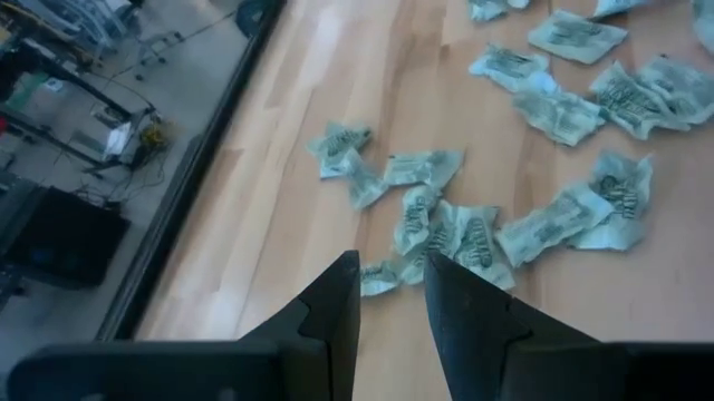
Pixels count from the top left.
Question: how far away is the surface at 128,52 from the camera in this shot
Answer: That's 355 cm.

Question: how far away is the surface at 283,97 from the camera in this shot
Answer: That's 41 cm.

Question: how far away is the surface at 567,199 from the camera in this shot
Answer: That's 19 cm.

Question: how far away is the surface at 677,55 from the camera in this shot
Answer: That's 20 cm.

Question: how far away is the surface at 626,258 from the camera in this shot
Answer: That's 17 cm.

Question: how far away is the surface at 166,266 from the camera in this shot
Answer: That's 37 cm.

